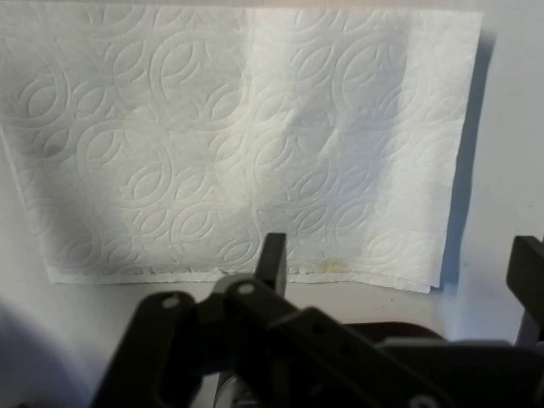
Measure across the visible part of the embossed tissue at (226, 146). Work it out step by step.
Actual size ≈ 28.3 cm
Opposite edges: (4, 140), (456, 153)
Size in pixels = √((456 − 4)² + (153 − 140)²) = 452 px
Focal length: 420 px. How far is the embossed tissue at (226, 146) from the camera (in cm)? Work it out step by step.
Depth = focal length × actual size ÷ size in pixels = 420 × 28.3 ÷ 452 = 26.3 cm
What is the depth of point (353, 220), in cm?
28.8
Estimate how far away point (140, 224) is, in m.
0.286
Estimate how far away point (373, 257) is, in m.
0.302
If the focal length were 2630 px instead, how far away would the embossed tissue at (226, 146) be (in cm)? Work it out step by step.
Depth = focal length × actual size ÷ size in pixels = 2630 × 28.3 ÷ 452 = 164.7 cm
